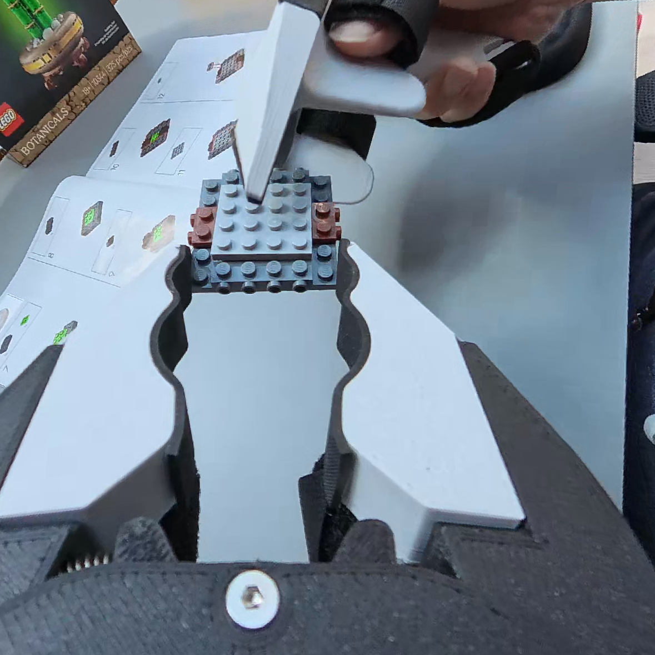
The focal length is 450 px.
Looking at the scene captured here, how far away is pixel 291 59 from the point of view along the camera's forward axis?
0.435 feet

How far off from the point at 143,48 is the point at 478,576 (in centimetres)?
58.6

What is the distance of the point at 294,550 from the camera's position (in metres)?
0.213

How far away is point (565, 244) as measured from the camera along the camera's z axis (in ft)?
0.793

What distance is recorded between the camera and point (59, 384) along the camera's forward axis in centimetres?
7.8

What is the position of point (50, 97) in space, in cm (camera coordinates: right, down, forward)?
(-29.3, -24.2, 41.1)

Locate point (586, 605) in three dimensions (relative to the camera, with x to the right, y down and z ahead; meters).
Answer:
(0.029, 0.032, 0.061)

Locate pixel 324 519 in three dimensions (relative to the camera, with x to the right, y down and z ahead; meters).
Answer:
(-0.005, 0.083, 0.209)

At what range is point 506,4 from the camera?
0.192 m

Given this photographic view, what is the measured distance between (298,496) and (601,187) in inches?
8.70

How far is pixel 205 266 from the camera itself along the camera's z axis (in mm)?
140

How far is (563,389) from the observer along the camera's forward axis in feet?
0.706

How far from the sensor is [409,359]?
0.092 m

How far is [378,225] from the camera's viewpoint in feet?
0.907
